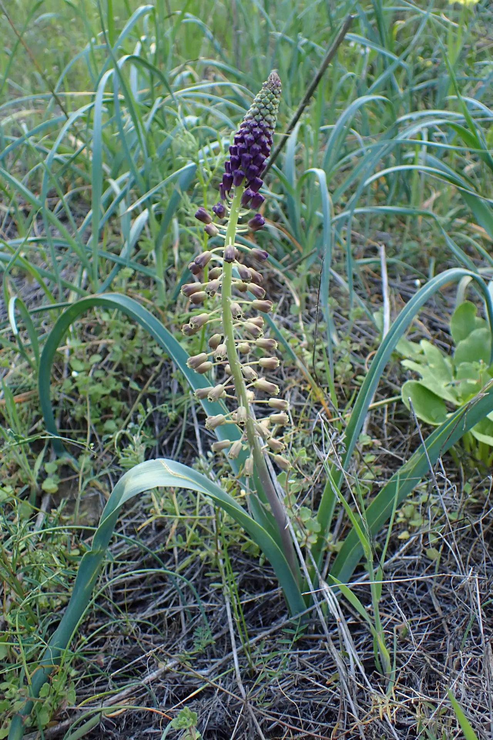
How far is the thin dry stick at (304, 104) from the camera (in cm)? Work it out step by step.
Edge pixels: (352, 15), (263, 178)
True size ≈ 11.1 cm
Size in pixels = √((352 - 263)² + (178 - 15)²) = 186 px
Focal length ≈ 1150 px
Depth = focal length × true size / size in pixels = 1150 × 11.1 / 186 = 68.6 cm
